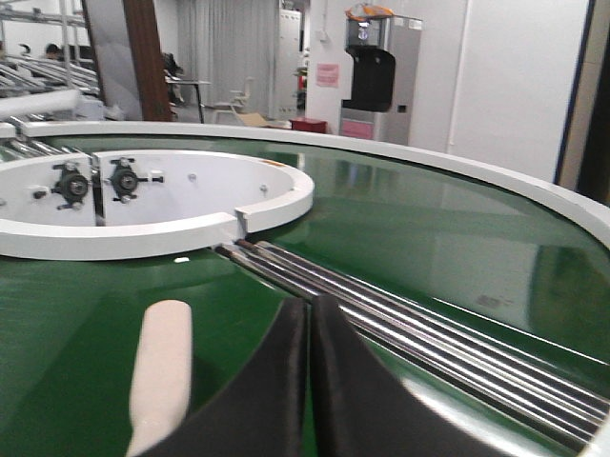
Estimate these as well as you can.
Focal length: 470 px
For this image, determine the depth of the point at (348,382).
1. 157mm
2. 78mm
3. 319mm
2.

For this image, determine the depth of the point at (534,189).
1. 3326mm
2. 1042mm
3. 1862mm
2.

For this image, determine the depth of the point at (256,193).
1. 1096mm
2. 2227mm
1.

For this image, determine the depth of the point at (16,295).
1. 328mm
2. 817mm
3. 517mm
3.

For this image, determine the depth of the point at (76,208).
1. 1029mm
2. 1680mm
1.

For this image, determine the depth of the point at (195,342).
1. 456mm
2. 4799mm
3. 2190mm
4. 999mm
1.

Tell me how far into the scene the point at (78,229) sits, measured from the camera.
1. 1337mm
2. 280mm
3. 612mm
3.

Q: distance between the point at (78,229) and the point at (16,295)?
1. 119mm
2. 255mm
1.

